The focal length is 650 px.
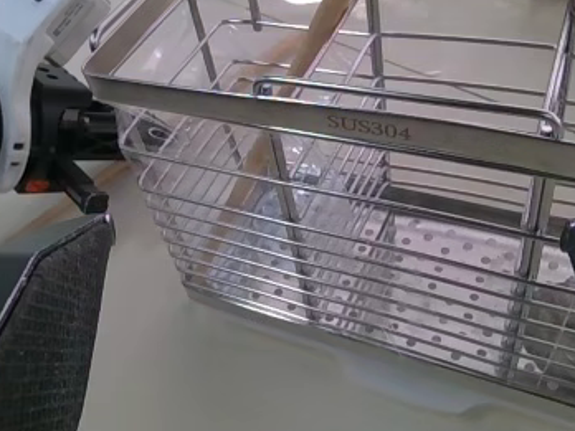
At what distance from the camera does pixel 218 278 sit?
291mm

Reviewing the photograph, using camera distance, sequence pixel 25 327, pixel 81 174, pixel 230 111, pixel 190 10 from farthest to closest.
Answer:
pixel 81 174 > pixel 190 10 > pixel 230 111 > pixel 25 327

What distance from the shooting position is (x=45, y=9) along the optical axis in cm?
28.7

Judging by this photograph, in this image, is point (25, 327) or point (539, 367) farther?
point (539, 367)

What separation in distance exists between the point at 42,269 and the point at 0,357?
1.3 centimetres

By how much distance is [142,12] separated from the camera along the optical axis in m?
0.222

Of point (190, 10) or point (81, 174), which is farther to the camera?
point (81, 174)

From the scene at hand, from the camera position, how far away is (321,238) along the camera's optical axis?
25.4 cm

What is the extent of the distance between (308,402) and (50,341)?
0.663ft

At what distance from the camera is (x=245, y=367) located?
0.279m

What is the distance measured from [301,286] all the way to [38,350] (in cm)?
21.4

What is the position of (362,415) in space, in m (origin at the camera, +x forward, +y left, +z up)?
(0.258, -0.029, -0.078)

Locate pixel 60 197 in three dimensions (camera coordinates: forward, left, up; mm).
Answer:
(366, 131, 10)

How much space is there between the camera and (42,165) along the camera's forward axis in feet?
1.052

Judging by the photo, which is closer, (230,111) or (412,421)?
(230,111)

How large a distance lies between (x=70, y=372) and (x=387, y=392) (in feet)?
0.656

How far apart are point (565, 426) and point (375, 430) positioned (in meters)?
0.068

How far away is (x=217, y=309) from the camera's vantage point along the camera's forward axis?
0.301m

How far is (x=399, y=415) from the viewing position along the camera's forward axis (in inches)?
10.11

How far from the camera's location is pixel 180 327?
11.68 inches

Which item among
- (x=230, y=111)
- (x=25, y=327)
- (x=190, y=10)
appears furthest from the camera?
(x=190, y=10)

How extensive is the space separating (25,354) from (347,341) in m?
0.221

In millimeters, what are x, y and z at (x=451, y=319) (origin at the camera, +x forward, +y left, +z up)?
(249, -61, -39)
